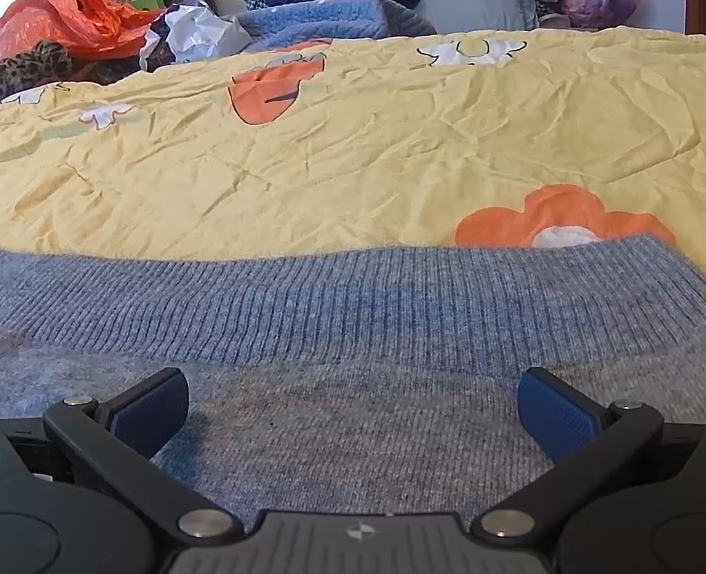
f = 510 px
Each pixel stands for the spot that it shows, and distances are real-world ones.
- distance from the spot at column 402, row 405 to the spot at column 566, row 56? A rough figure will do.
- Straight-line distance, the spot at column 402, row 405 to the spot at column 566, row 56: 37 cm.
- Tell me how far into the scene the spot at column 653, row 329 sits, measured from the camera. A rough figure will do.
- The estimated depth of the spot at column 653, row 329 from the camera is 15 cm.
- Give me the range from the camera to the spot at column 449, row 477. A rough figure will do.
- The estimated depth of the spot at column 449, row 477 from the camera is 12 cm.
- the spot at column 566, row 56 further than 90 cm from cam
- No.
